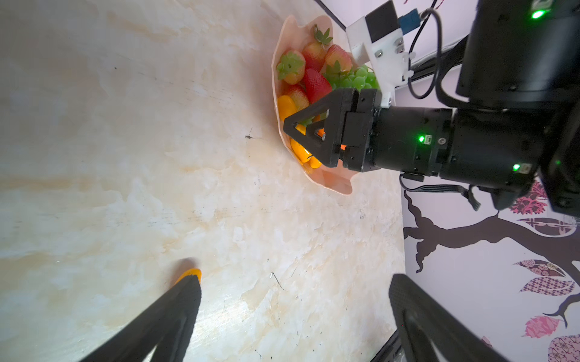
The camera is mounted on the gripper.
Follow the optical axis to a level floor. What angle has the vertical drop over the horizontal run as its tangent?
46 deg.
